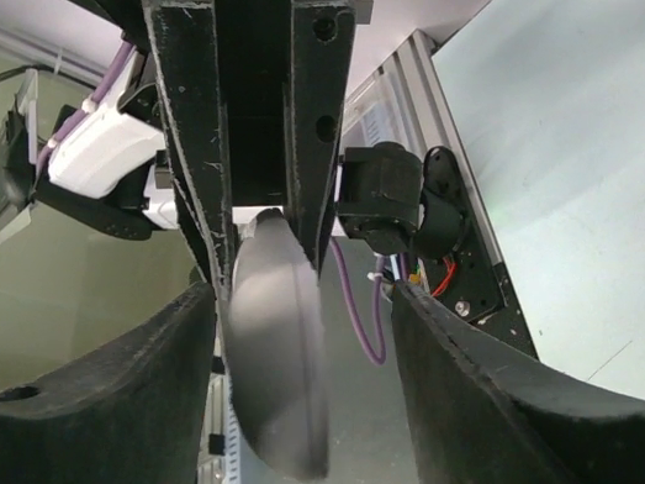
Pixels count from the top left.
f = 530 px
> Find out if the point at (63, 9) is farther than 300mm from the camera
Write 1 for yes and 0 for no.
1
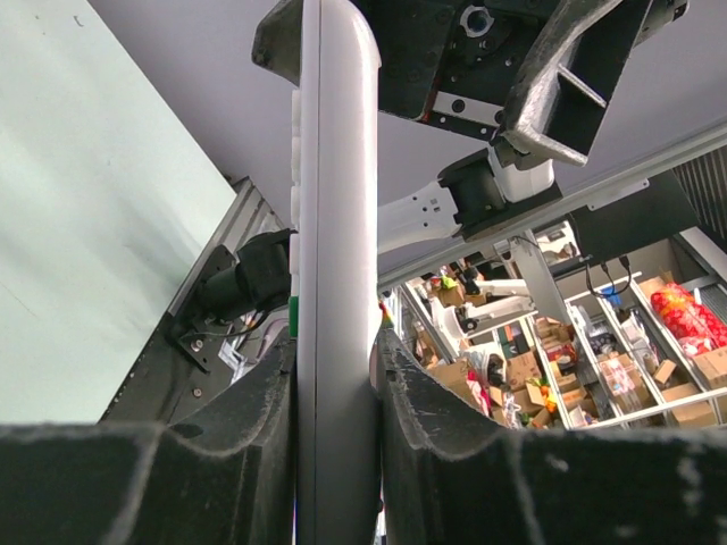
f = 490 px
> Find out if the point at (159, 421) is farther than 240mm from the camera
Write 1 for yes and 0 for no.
1
